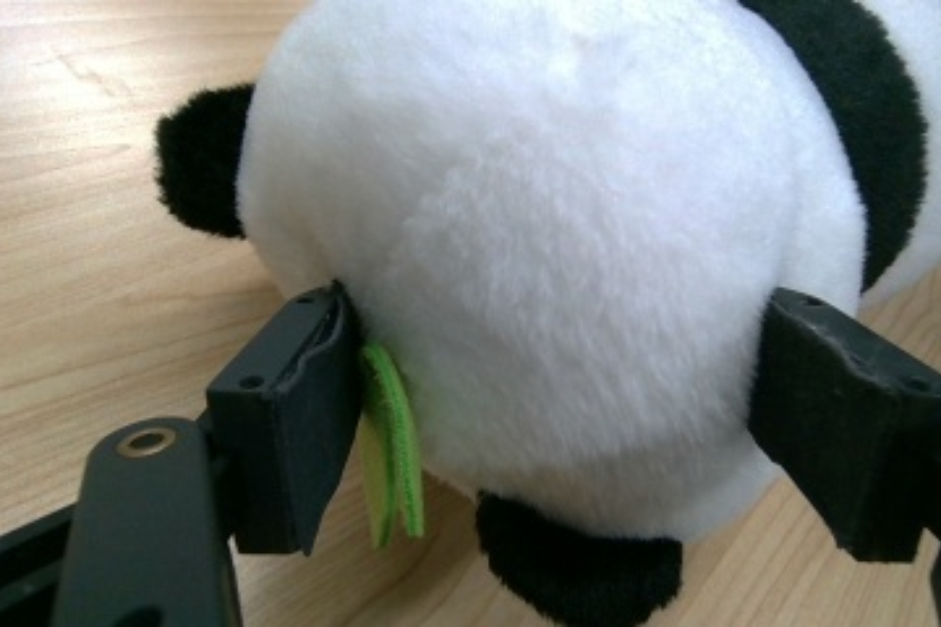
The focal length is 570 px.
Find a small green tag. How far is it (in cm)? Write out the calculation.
Position in the image: (388, 453)
Endpoints: (375, 342), (397, 513)
Size in the image = √((397 - 375)² + (513 - 342)²) = 172 px
True size ≈ 2.9 cm
Depth = focal length · true size / size in the image = 570 · 2.9 / 172 = 9.6 cm
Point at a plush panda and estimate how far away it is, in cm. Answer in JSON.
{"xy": [558, 171], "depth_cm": 9.0}
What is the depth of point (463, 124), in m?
0.091
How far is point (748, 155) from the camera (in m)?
0.094
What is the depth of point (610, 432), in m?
0.090
